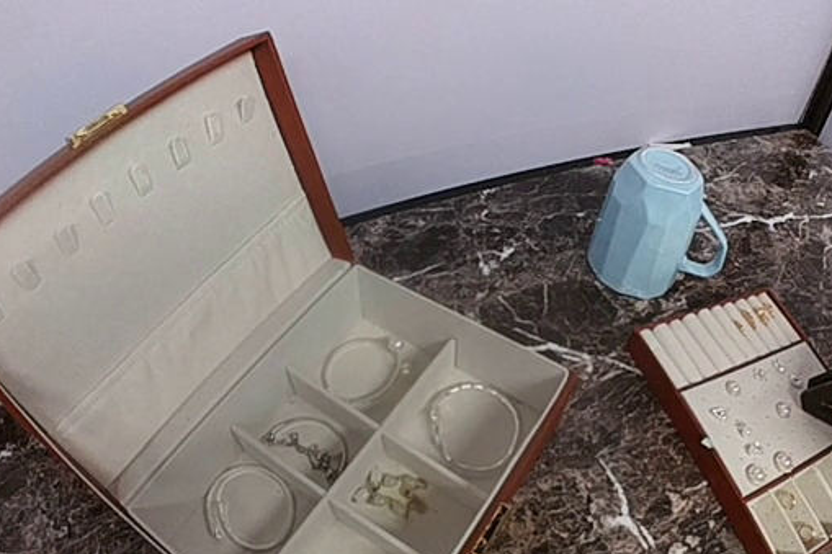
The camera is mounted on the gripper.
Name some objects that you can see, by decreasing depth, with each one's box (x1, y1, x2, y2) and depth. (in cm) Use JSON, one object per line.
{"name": "silver bracelet", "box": [320, 337, 410, 409], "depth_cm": 40.7}
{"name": "light blue mug", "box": [588, 147, 727, 299], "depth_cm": 39.3}
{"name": "silver bracelet", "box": [262, 417, 348, 484], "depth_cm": 35.6}
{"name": "silver bracelet", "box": [204, 464, 296, 552], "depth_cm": 32.8}

